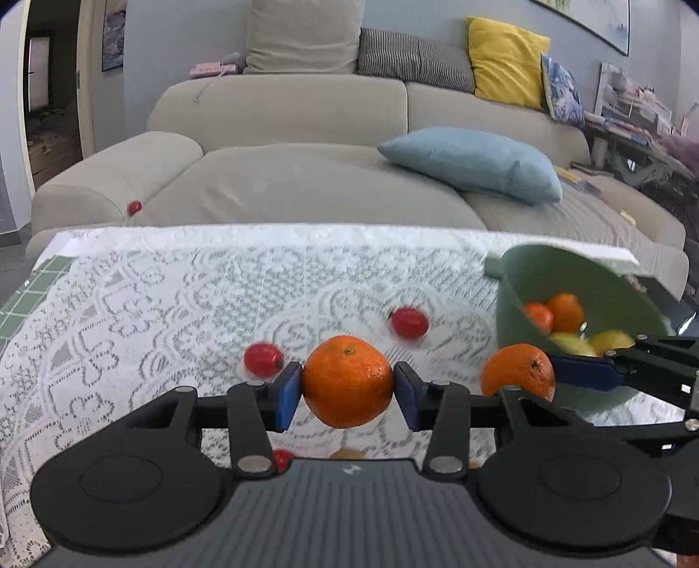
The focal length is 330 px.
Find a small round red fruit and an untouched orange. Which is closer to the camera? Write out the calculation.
Small round red fruit: pixel (263, 359), depth ≈ 24.0 cm
Untouched orange: pixel (569, 314), depth ≈ 28.8 cm
Compare the depths: 24.0 < 28.8
Closer to the camera: small round red fruit
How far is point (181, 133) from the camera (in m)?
0.979
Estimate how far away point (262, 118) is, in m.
1.009
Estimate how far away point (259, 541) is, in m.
0.040
